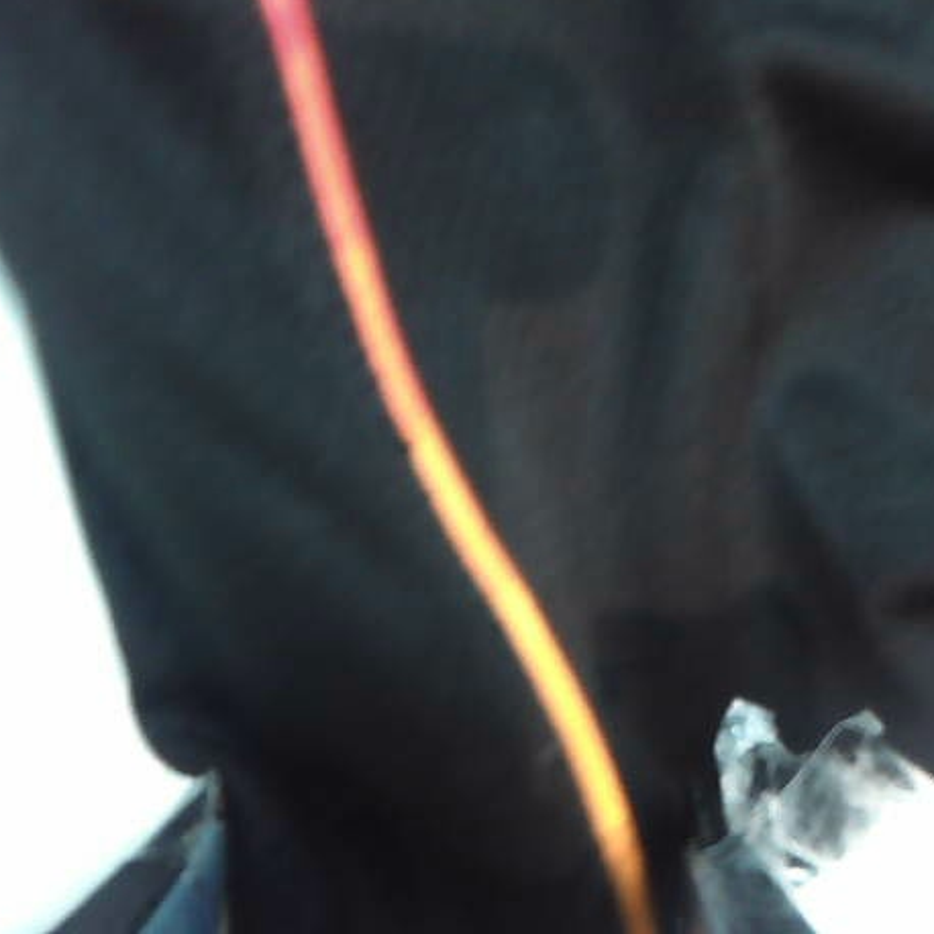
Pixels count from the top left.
> With depth held fixed, what translation aligns the gripper with the jersey at (239, 468)? Reply in plain English.
0.023 m to the left and 0.029 m up to line up with the jersey at (239, 468).
> what's the forward distance to the jersey at (239, 468) from the fingertips along the approach axis
Tell me briefly.
Around 0.021 m to go.
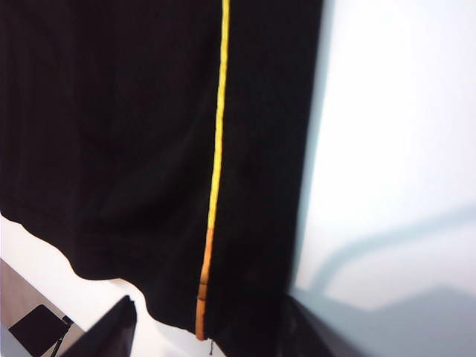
> With depth held fixed, what translation aligns the gripper with the yellow-orange piping at (216, 171)? Reply in plain English.
0.000 m to the right and 0.028 m up to line up with the yellow-orange piping at (216, 171).
> what's the forward distance to the yellow-orange piping at (216, 171) from the fingertips along the approach axis
Tell me briefly.
Around 0.029 m to go.
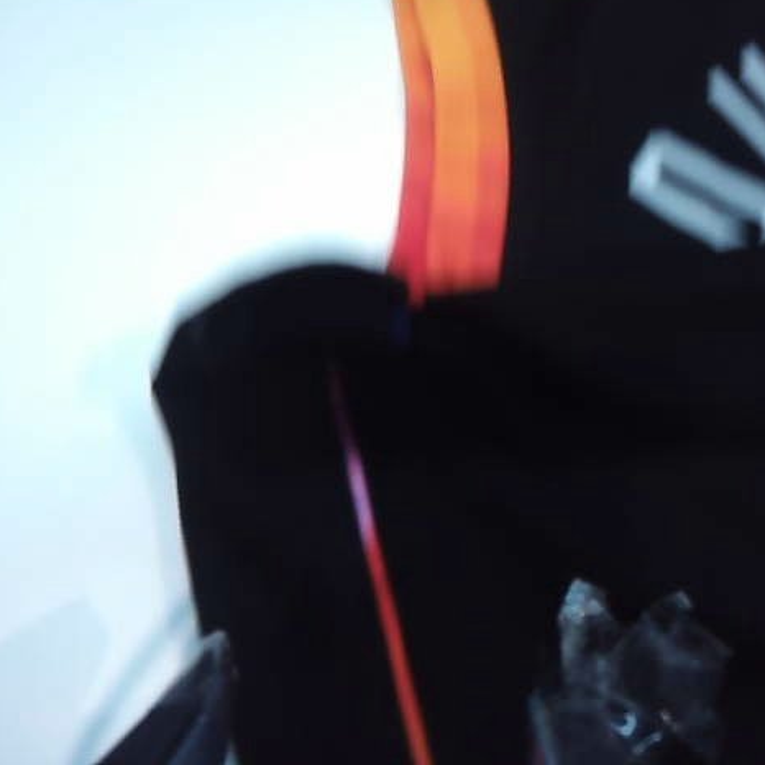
> what's the forward distance to the jersey at (654, 406) from the fingertips along the approach axis
Tell me briefly.
Around 0.082 m to go.
